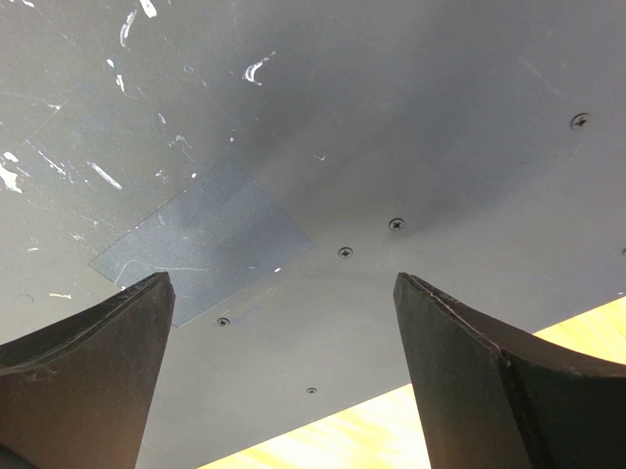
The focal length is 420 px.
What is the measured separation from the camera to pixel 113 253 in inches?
6.57

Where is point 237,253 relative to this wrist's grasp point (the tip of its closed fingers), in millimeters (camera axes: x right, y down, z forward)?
(-20, -9, 21)

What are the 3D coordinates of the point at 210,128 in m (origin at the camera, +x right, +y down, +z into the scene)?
(-0.034, -0.035, 0.137)

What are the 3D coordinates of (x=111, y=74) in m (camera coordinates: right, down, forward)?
(-0.062, -0.049, 0.124)

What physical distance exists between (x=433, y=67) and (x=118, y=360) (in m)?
0.121

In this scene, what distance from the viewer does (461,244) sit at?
17.3cm

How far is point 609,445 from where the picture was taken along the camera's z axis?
0.189 feet

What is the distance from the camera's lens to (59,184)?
0.146 meters

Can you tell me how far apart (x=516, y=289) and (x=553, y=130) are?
0.245 ft

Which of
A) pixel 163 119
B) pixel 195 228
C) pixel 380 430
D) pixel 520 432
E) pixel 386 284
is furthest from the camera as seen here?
pixel 380 430

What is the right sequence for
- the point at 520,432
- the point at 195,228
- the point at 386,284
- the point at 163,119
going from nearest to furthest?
the point at 520,432
the point at 163,119
the point at 195,228
the point at 386,284

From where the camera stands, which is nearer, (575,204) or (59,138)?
(59,138)

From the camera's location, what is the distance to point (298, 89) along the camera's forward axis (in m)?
0.131

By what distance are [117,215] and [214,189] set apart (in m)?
0.040

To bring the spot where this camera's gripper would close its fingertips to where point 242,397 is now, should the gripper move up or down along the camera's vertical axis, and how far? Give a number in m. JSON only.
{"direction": "down", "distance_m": 0.075}

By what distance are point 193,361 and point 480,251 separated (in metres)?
0.146

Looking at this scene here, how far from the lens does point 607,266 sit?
183mm

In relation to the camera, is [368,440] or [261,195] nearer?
[261,195]

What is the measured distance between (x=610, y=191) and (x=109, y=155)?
181 millimetres

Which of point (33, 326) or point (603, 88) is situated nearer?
point (603, 88)

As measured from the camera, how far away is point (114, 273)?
17.3 cm

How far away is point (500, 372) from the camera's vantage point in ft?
0.259

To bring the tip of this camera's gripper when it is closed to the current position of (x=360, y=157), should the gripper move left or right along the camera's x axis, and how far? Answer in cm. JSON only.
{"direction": "right", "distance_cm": 2.7}

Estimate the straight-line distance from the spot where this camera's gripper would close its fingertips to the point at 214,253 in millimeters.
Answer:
37

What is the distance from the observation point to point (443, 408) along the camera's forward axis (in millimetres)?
107

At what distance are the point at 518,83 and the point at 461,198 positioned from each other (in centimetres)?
4.3

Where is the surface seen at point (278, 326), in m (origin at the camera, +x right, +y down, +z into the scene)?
(-0.017, 0.044, 0.198)
